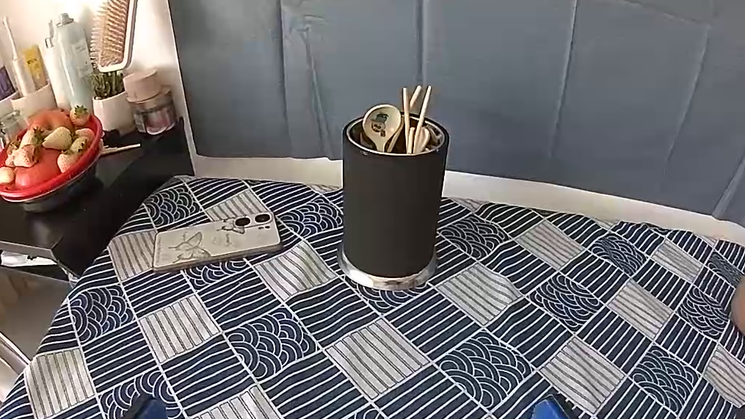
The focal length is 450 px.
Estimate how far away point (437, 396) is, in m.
0.39
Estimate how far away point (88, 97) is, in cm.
63.4
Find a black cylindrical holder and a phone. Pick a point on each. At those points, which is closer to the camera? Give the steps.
Black cylindrical holder: at (391, 190), depth ≈ 41.9 cm
Phone: at (240, 236), depth ≈ 54.8 cm
Compare the depths: 41.9 < 54.8
Closer: black cylindrical holder
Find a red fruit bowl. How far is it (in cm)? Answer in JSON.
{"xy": [12, 193], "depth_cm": 45.0}
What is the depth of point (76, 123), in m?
0.53
